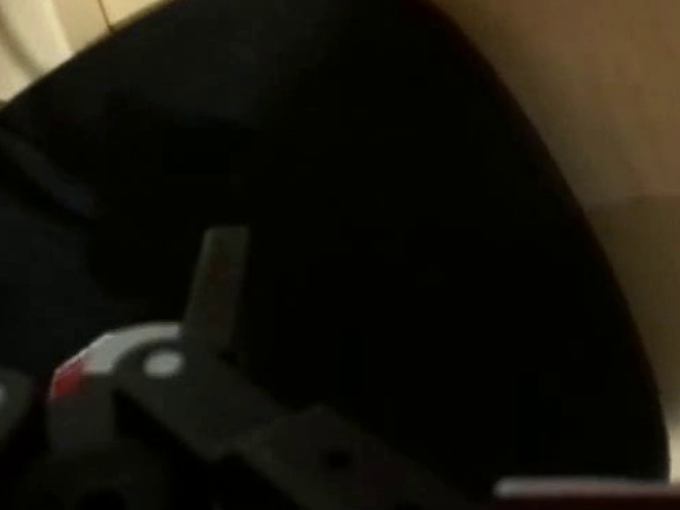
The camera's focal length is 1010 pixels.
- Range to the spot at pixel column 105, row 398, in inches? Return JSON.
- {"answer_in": 4.6}
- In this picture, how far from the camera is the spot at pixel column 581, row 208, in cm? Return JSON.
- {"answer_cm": 20.0}
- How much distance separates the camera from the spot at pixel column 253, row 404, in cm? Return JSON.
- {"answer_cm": 10.9}
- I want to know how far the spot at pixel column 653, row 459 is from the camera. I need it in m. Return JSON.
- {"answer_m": 0.202}
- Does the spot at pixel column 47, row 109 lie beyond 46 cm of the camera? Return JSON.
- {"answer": false}
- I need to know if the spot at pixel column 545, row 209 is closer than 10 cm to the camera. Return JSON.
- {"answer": false}
